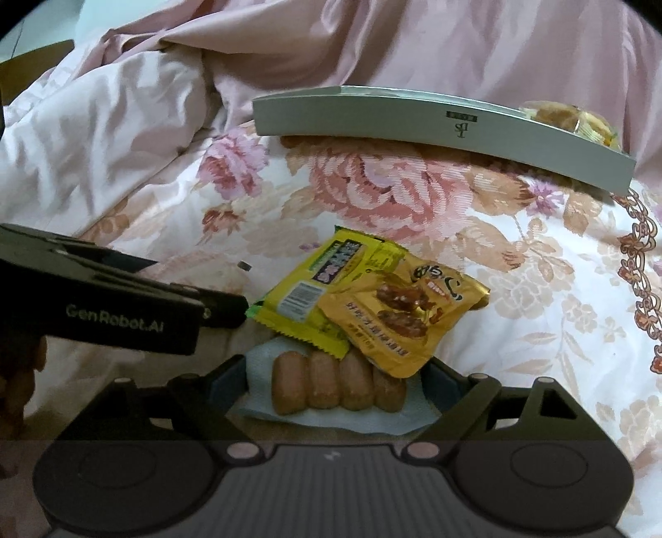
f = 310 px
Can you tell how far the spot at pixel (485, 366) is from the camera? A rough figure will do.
15 centimetres.
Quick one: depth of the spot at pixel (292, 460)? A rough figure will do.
5 centimetres.
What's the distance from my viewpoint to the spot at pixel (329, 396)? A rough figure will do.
12 centimetres.
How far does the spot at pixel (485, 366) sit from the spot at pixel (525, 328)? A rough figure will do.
4 centimetres.
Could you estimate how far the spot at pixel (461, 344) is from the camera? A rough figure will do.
16 centimetres.
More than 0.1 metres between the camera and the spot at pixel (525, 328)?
Yes.
